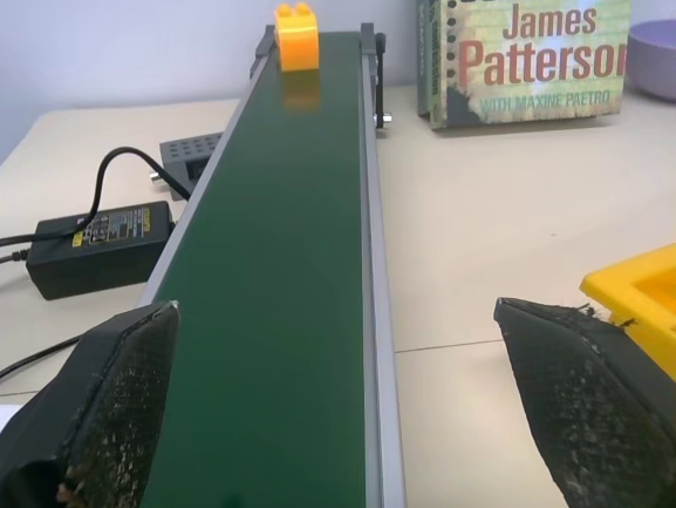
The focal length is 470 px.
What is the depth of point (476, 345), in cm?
23.8
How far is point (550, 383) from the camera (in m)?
0.081
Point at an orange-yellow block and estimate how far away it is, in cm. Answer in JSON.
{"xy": [296, 31], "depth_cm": 37.0}
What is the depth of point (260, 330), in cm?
15.8
